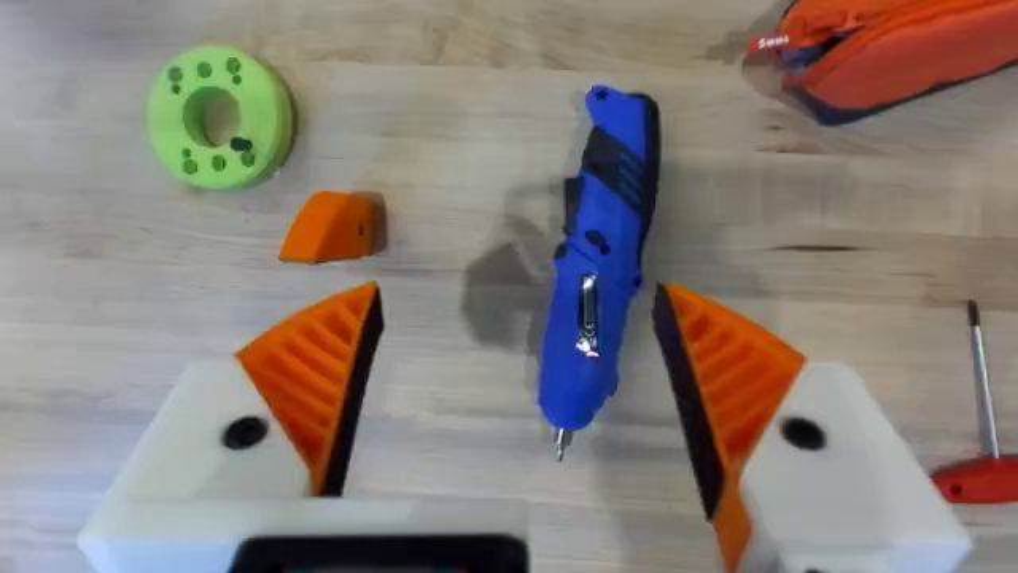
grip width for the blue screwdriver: 2 in
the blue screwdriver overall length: 9 in
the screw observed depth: 14 in
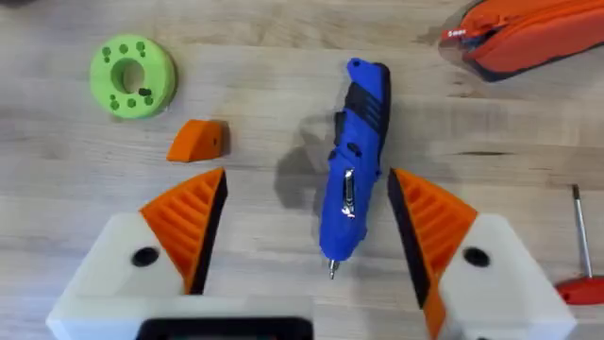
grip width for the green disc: 4 in
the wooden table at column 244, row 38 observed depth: 15 in
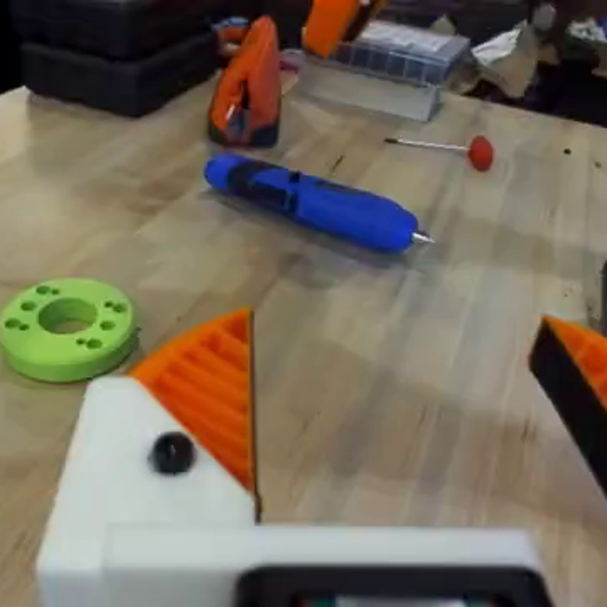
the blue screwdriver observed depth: 21 in
